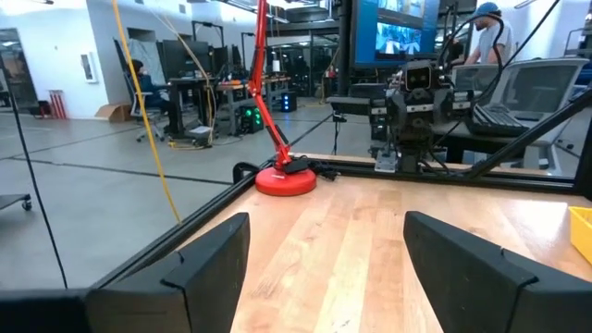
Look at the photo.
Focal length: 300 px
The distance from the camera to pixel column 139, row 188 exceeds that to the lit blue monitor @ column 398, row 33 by 1.54 metres.
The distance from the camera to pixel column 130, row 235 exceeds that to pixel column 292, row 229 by 1.46 metres.
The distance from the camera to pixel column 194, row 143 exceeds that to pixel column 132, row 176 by 1.11 metres.
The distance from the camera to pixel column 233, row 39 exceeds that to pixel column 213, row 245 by 5.61 metres.
